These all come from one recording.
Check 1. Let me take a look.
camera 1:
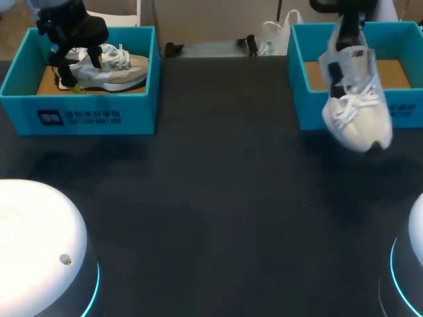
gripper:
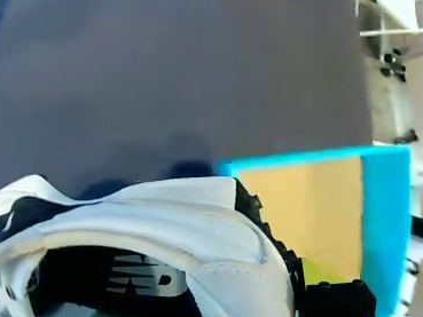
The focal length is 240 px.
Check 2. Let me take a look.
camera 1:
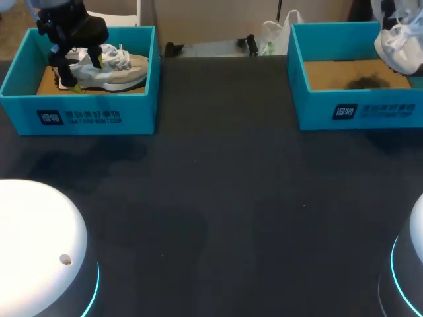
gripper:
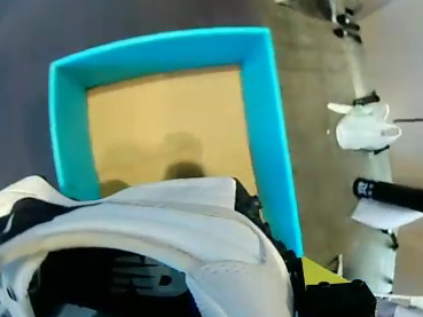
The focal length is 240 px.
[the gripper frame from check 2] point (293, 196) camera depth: 0.307m
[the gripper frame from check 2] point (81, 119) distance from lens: 0.360m
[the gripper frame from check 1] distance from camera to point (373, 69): 1.254m
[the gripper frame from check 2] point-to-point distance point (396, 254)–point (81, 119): 2.094m
